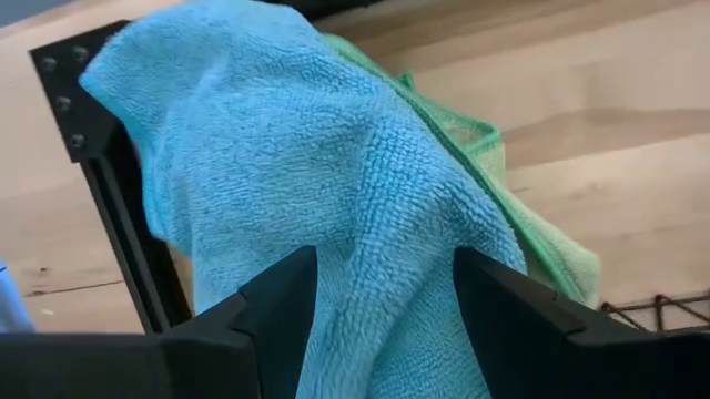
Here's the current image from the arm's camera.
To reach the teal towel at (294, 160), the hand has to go left.
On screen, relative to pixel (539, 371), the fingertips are higher.
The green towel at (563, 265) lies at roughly 13.1 centimetres from the camera.
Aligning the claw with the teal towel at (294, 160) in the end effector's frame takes 3.2 centimetres to the left and 2.6 centimetres up.
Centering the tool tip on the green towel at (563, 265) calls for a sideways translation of 6.5 centimetres to the right.
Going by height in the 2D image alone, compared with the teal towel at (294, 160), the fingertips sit lower.
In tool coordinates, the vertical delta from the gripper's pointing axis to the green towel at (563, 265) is 1.1 centimetres down.
